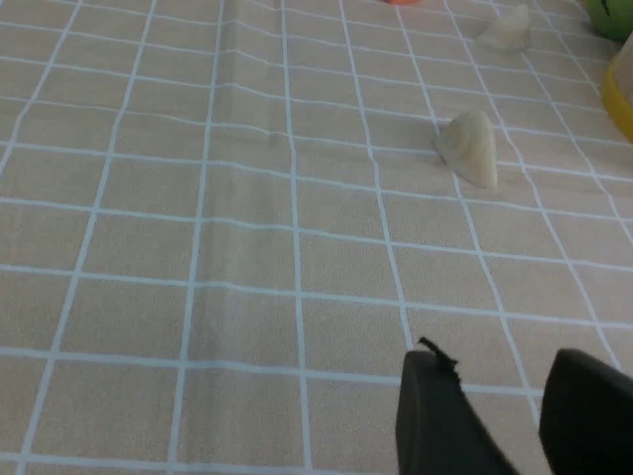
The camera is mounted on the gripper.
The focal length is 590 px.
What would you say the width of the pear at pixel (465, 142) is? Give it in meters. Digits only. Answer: 0.036
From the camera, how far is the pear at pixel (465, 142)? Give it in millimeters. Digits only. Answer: 370
